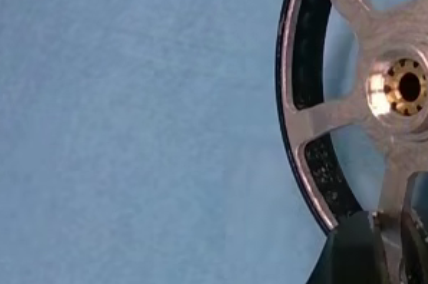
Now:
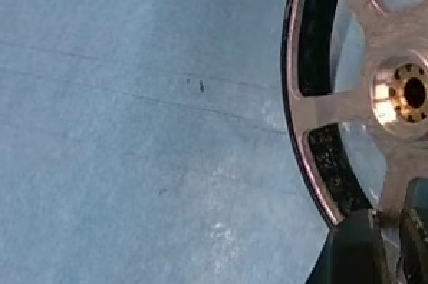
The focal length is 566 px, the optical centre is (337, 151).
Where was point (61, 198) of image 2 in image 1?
hidden
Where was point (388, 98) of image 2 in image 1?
moved
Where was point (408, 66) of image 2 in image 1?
moved
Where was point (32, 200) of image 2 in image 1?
hidden
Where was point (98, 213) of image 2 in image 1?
out of view
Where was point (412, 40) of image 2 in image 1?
moved
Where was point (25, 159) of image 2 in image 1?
hidden
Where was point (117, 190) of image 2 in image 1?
out of view
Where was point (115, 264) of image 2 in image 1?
out of view
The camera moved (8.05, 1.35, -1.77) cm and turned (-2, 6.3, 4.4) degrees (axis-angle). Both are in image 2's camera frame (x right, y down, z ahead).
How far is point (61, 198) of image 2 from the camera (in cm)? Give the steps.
Same point in image 1: hidden, so can't triangulate
Depth ~ 15.6 cm
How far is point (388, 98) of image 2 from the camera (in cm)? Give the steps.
Same point in image 1: it moved, so can't triangulate
Depth ~ 10.3 cm
